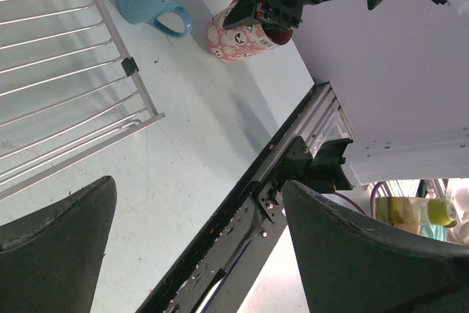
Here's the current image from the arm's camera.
Q1. Relative to the gripper, is the speckled pink mug at (244,41) on the right or the left in this photo?
A1. right

Q2. From the blue mug at (143,3), is the dish rack at (31,95) down or up in the frame?
A2. down

Q3. Identify the direction, left or right, in which the dish rack at (31,95) must move to be horizontally centred in the picture.
A3. right

Q4. For the blue mug at (143,3), the stationary target, which direction must the dish rack at (31,95) be moved horizontally in the image?
A4. right

Q5. Picture-wise, does getting the speckled pink mug at (244,41) to the dish rack at (31,95) require moving it down or up?
A5. down

